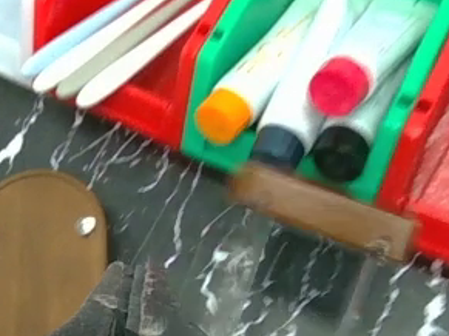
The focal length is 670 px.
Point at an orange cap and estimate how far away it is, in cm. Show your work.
Location: (222, 116)
Edges: (203, 135), (241, 97)
Apparent size = √((241 − 203)² + (135 − 97)²) = 54 px
Real size ≈ 3.1 cm
Distance from the camera = focal length × real size ÷ apparent size = 670 × 3.1 ÷ 54 = 38.5 cm
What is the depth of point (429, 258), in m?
0.387
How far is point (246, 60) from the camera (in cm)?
39.3
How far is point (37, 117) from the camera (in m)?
0.487
